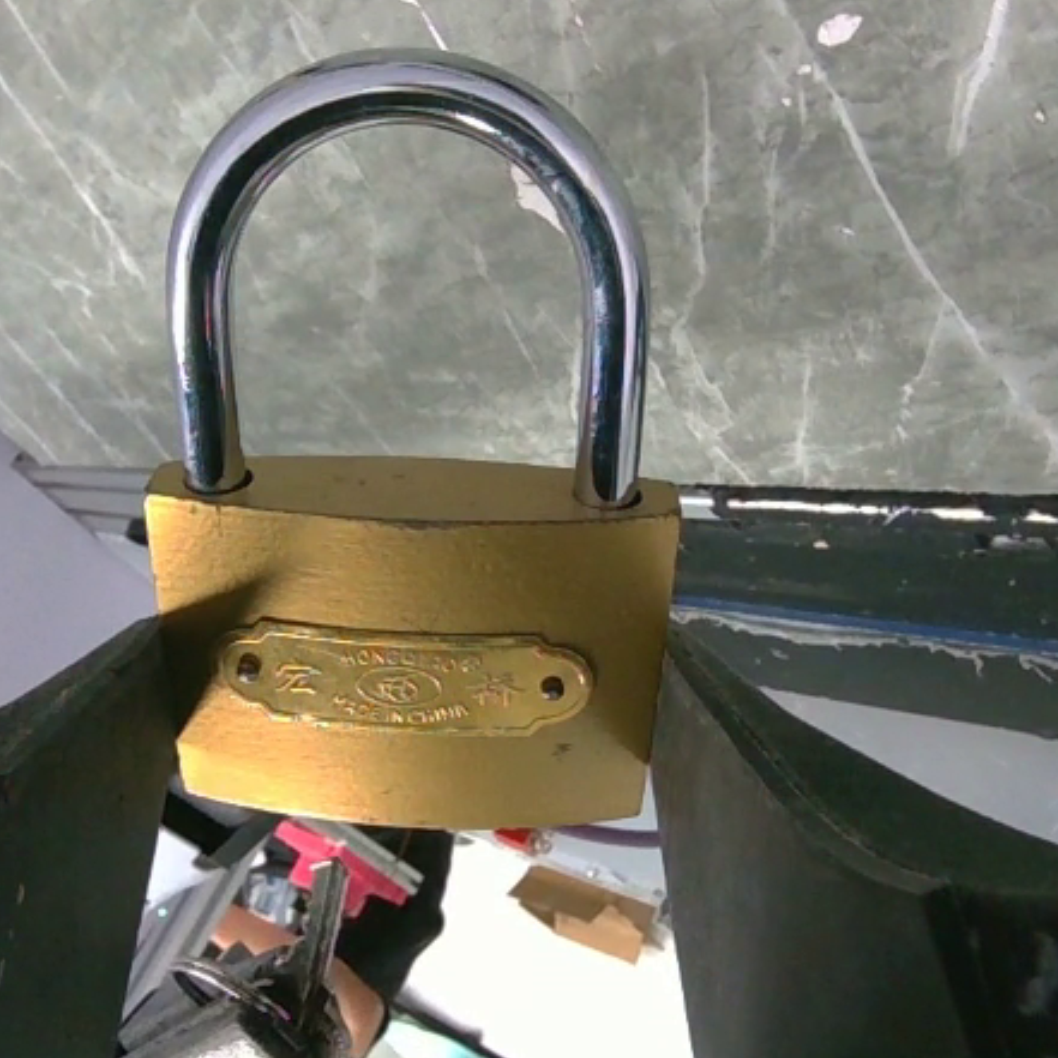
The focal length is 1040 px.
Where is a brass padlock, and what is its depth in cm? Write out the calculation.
Location: (418, 600)
Edges: (183, 418), (637, 458)
Apparent size = sqrt((637 - 183)**2 + (458 - 418)**2) = 456 px
Actual size ~ 5.5 cm
Depth = focal length * actual size / apparent size = 1040 * 5.5 / 456 = 12.5 cm
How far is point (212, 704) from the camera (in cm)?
13.8
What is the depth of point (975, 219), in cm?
20.3
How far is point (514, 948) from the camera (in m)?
2.925
